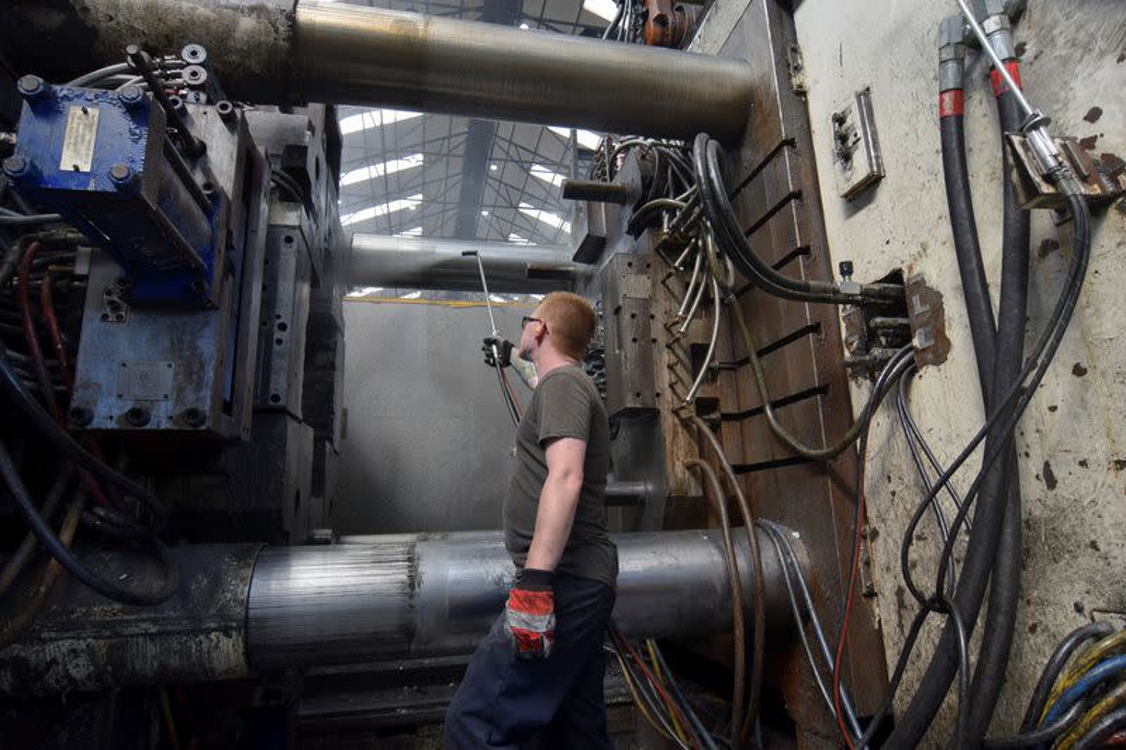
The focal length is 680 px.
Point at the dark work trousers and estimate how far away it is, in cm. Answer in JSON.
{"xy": [539, 684], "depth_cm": 181.0}
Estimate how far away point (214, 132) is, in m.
2.065
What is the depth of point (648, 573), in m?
2.232
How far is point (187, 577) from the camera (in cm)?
201.1
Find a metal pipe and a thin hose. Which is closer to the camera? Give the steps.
Metal pipe: pixel (458, 268), depth ≈ 467.2 cm
Thin hose: pixel (756, 583), depth ≈ 225.4 cm
Compare the depths: 225.4 < 467.2
Answer: thin hose
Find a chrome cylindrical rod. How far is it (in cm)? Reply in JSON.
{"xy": [470, 593], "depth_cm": 212.1}
